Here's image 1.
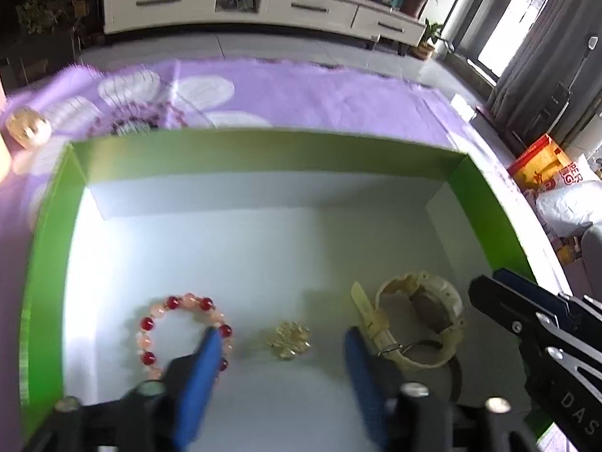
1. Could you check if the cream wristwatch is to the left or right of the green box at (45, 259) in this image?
right
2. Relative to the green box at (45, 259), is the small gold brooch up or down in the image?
down
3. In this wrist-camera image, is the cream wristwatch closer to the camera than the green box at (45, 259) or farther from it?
farther
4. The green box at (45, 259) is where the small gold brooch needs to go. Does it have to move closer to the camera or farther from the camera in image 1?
closer
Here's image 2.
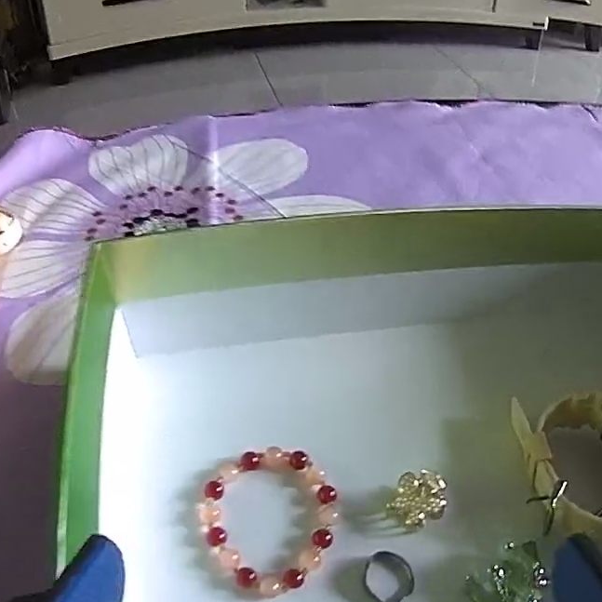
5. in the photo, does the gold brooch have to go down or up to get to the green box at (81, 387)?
up
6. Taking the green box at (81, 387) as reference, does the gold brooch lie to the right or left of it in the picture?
right
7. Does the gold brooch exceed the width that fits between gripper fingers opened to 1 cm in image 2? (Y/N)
Y
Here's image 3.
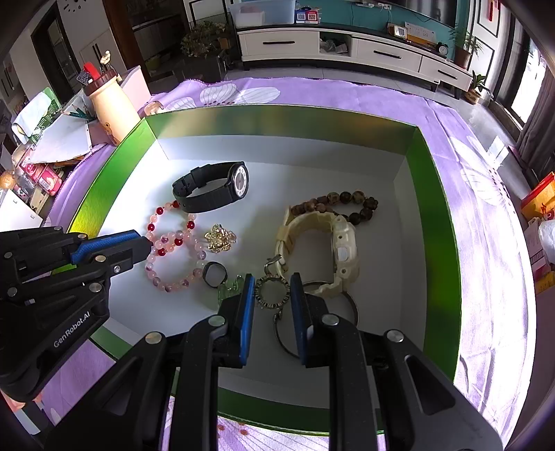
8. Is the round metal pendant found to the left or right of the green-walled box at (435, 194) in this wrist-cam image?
left
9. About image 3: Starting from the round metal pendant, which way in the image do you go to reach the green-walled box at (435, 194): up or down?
up
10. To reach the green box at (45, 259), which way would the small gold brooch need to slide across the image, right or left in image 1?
left
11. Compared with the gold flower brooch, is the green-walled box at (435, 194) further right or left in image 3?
right
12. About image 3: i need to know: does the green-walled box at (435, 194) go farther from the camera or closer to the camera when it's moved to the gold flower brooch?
farther
